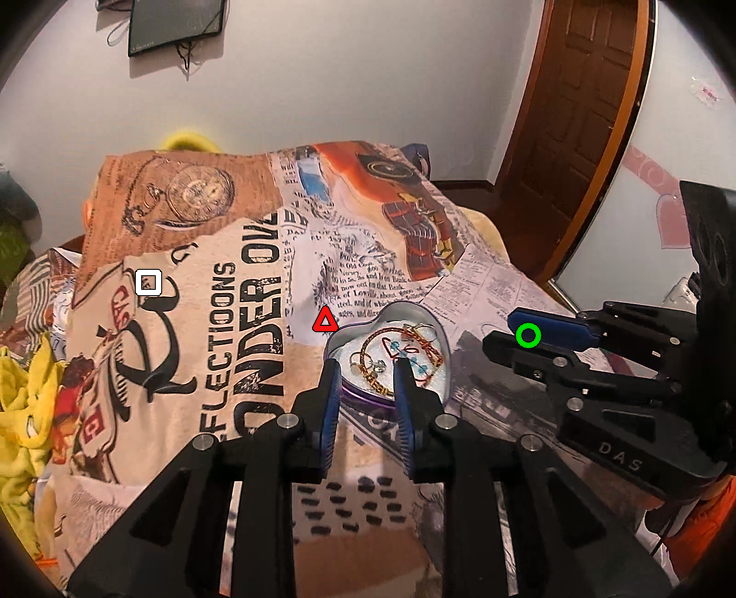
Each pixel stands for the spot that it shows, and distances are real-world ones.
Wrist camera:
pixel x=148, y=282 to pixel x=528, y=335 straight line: 16.1 in
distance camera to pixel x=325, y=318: 10.1 in
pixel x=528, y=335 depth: 5.6 in
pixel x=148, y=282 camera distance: 11.4 in
